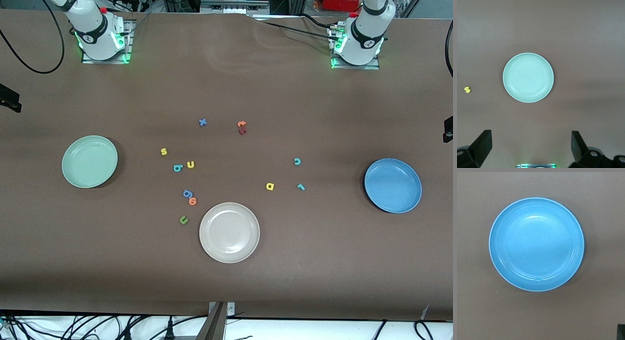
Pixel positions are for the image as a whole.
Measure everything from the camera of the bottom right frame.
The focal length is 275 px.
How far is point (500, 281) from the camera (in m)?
0.601
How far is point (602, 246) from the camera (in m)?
0.583
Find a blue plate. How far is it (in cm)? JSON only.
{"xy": [537, 244], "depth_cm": 58.2}
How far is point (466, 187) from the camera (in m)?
0.581
